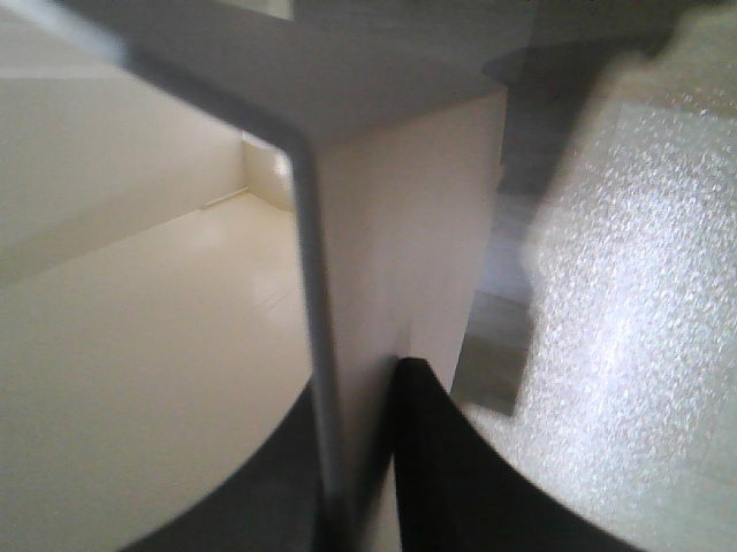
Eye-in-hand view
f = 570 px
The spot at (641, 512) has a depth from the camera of 0.79 metres.
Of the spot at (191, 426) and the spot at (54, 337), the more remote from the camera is the spot at (54, 337).
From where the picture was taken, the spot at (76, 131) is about 0.42 metres away.
